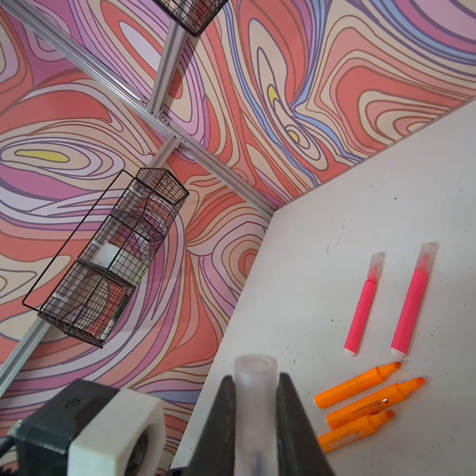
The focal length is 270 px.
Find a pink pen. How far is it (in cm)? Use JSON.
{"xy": [377, 260], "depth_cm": 38.6}
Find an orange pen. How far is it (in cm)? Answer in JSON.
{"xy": [396, 392], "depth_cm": 26.7}
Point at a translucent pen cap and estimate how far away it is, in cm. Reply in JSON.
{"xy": [427, 253], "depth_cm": 32.5}
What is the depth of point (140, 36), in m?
0.619
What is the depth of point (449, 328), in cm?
27.0
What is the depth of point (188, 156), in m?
0.823
